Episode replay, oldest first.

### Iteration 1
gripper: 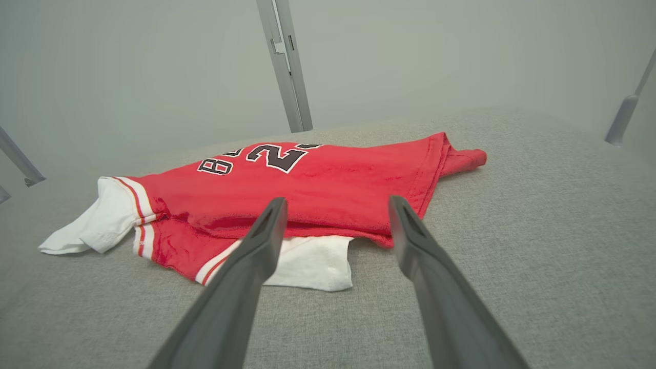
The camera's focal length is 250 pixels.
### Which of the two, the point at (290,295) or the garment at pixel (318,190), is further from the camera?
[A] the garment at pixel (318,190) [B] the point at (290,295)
[A] the garment at pixel (318,190)


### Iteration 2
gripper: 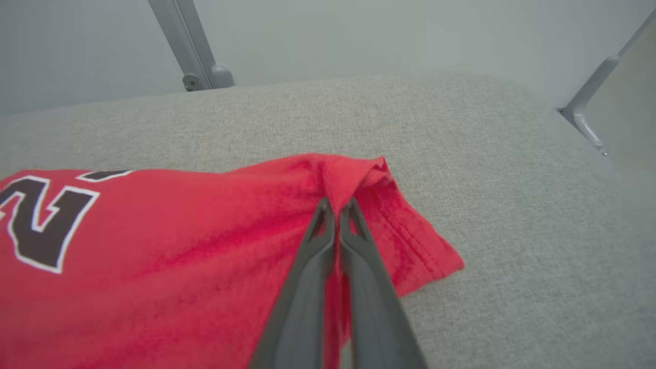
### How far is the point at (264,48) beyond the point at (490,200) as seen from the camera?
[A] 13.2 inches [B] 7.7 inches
[A] 13.2 inches

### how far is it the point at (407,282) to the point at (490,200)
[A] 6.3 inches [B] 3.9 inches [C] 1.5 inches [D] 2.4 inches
[B] 3.9 inches

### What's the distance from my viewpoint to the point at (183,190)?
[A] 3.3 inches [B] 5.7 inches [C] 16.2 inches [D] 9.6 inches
[B] 5.7 inches

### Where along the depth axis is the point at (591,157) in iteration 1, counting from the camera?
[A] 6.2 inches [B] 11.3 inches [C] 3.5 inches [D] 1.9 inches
[B] 11.3 inches

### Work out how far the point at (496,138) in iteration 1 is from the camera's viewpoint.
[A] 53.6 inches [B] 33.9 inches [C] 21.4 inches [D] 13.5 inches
[D] 13.5 inches

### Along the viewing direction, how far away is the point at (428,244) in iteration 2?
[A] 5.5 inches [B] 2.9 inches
[A] 5.5 inches

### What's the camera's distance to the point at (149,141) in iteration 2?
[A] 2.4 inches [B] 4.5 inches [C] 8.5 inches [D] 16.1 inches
[C] 8.5 inches

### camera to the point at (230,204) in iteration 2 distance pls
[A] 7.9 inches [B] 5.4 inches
[B] 5.4 inches

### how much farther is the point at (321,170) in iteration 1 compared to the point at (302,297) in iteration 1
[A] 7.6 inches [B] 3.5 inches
[B] 3.5 inches

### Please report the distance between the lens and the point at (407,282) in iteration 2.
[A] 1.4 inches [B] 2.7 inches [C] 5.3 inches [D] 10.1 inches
[C] 5.3 inches

